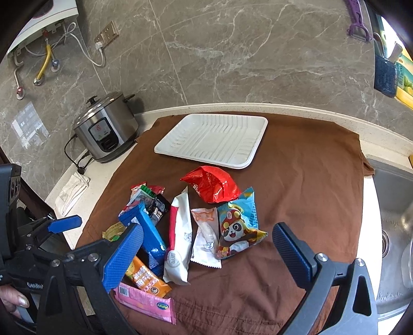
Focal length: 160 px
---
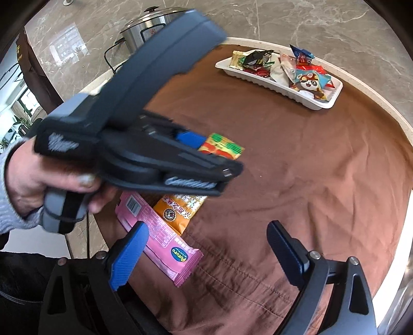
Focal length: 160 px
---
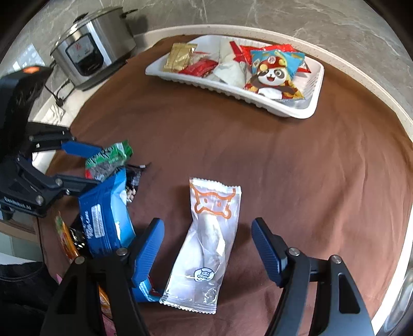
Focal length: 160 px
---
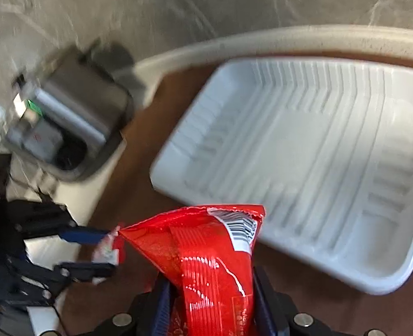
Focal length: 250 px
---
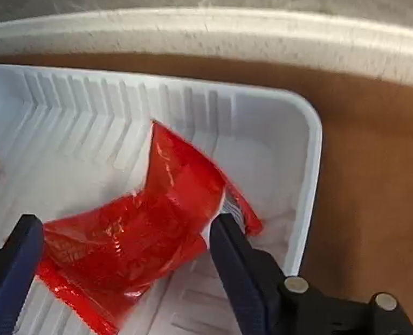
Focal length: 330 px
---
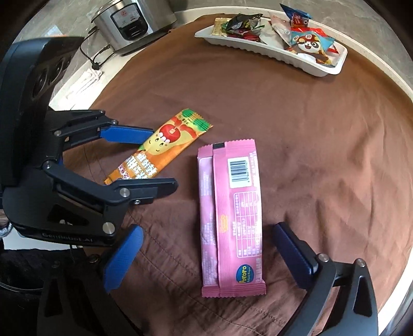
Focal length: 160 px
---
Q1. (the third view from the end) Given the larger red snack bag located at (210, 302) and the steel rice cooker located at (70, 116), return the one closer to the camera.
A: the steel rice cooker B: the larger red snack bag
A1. B

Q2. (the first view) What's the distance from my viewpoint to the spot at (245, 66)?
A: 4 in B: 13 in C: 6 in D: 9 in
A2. B

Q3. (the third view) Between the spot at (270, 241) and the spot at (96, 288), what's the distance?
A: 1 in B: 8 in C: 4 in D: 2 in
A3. C

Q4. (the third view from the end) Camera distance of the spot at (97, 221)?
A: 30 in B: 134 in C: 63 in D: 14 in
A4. D

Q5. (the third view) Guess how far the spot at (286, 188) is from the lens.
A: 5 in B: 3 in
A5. A

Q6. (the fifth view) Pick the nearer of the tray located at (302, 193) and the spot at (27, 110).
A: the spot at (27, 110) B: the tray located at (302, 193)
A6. B

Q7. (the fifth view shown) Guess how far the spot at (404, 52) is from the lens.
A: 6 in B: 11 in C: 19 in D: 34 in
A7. A

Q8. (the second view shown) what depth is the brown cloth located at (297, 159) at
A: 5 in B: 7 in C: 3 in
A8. B

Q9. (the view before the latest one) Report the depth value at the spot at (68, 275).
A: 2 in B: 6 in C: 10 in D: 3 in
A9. B

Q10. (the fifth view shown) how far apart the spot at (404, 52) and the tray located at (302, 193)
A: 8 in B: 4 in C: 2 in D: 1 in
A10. B

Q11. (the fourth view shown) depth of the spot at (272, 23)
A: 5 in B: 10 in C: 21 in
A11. B

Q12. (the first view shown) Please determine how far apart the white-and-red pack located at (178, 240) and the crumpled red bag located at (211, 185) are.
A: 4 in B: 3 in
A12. A

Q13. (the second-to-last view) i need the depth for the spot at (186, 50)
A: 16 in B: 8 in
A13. B

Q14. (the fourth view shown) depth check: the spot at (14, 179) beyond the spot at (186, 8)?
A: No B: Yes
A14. B

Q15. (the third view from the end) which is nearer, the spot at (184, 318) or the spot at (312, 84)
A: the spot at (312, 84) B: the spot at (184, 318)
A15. B

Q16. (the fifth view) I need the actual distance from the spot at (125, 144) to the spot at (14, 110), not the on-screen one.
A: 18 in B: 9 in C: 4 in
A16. C

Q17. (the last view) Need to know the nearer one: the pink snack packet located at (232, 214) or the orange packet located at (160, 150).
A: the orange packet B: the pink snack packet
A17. B

